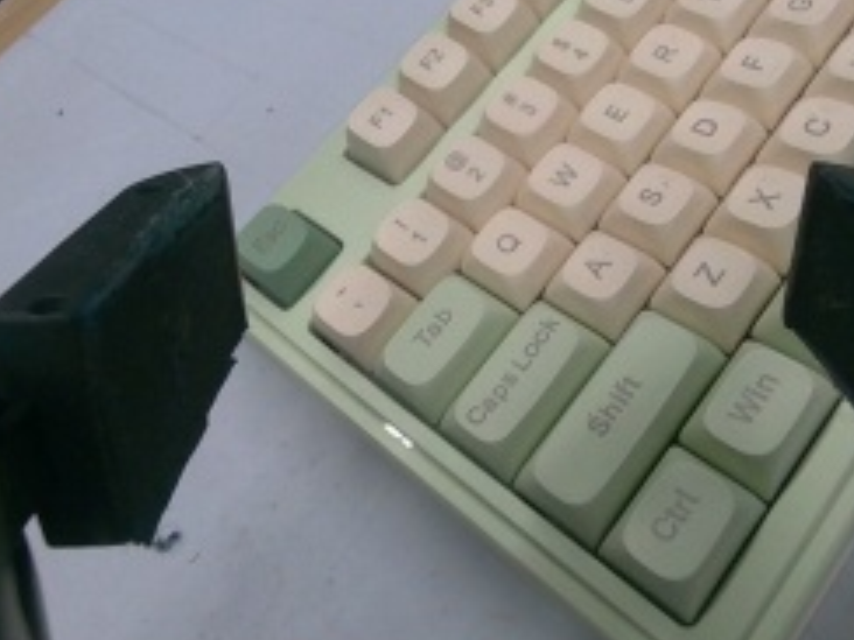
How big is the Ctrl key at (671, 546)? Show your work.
Actual size ≈ 2.1 cm
Edge pixels: (644, 588), (720, 474)
Apparent size = √((720 - 644)² + (588 - 474)²) = 137 px
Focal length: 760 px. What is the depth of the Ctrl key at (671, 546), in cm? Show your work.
Depth = focal length · actual size / apparent size = 760 · 2.1 / 137 = 11.6 cm
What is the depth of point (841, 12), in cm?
16.0
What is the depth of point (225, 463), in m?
0.188
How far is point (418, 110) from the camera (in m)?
0.176
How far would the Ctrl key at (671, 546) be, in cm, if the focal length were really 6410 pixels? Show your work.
Depth = focal length · actual size / apparent size = 6410 · 2.1 / 137 = 98.3 cm
